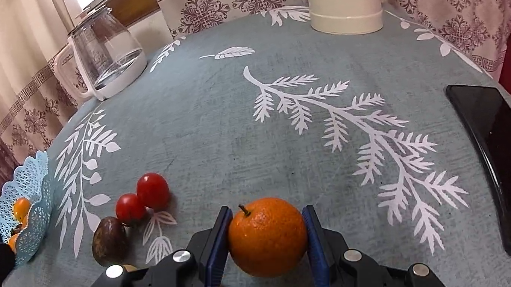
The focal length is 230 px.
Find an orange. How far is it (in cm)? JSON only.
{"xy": [268, 233], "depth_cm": 9.3}
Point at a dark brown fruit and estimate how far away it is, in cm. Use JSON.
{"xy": [109, 243], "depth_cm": 13.5}
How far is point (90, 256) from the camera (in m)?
0.154
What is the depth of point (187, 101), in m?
0.270
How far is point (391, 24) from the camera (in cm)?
29.3
